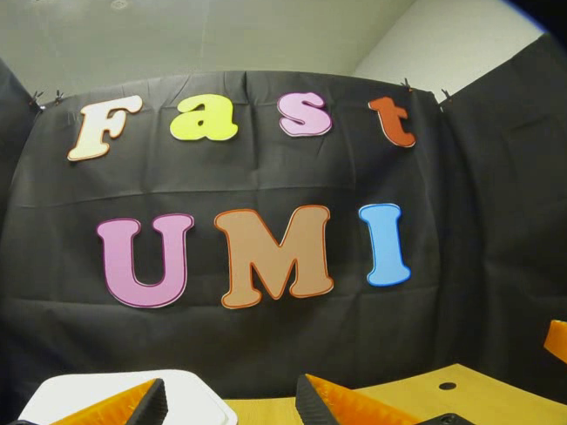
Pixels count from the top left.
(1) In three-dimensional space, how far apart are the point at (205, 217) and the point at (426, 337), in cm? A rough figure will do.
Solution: Approximately 81 cm.
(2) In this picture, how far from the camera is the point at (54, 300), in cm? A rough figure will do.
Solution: It's about 58 cm away.
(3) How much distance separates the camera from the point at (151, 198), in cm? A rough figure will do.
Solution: The depth is 73 cm.
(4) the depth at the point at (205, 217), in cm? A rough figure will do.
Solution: I'd estimate 74 cm.
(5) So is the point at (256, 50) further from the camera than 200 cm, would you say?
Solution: No.
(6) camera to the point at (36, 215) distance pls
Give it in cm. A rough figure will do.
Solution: The point at (36, 215) sits about 63 cm away.
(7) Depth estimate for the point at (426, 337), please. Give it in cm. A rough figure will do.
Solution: Roughly 72 cm from the viewpoint.
